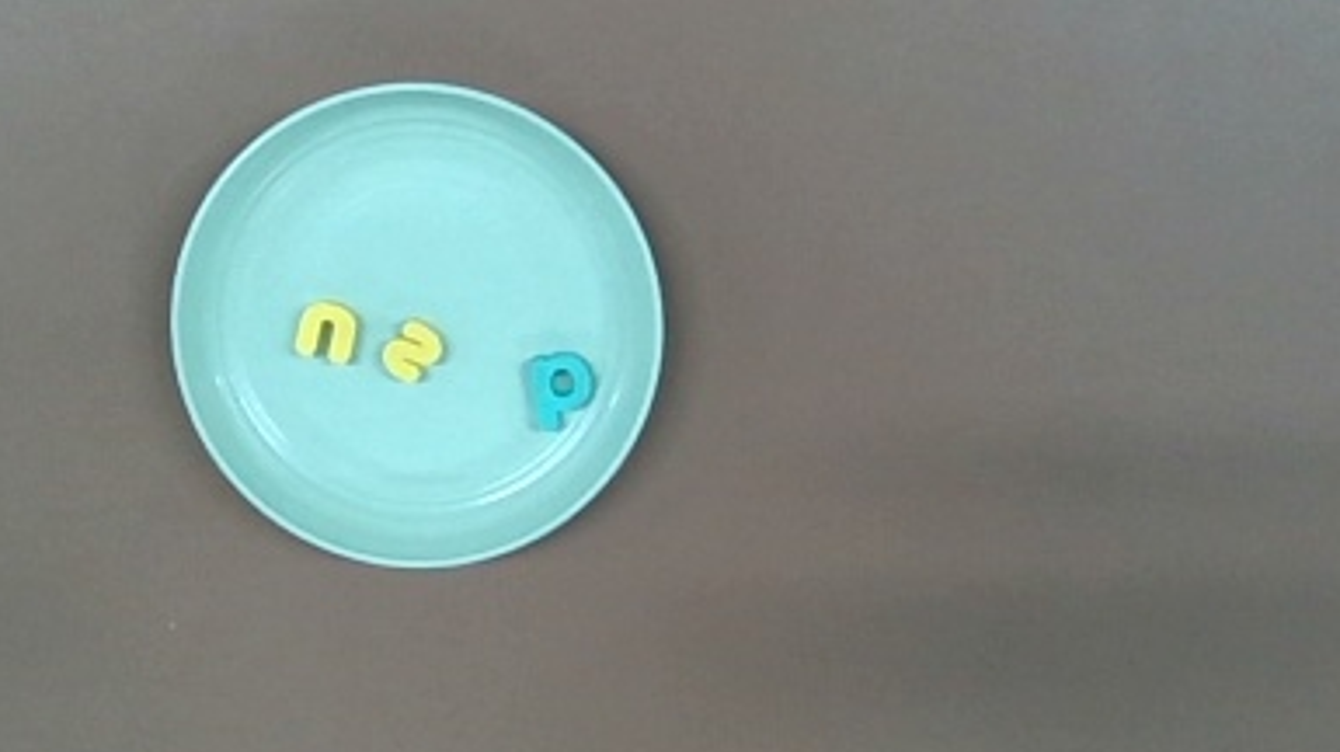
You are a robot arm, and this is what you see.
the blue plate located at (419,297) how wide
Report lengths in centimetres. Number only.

19.9

